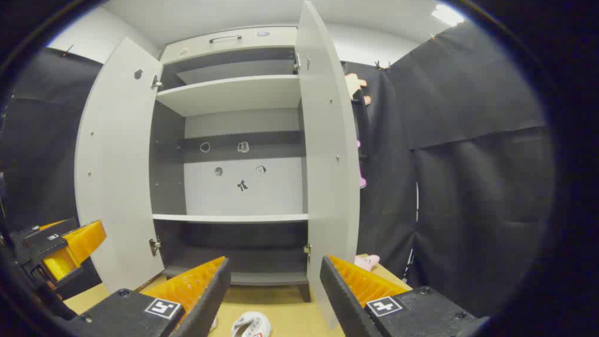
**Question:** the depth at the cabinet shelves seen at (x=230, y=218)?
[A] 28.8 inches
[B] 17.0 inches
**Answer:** B

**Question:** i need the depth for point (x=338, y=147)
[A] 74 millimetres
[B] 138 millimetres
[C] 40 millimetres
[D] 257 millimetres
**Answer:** D

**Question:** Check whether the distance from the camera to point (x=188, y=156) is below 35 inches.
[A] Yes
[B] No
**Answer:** A

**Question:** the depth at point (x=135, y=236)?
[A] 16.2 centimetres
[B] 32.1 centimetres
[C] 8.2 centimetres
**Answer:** B

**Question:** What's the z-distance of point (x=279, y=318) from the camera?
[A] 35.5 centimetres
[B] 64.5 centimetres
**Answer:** A

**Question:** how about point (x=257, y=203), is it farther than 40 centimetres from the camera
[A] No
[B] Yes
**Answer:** B

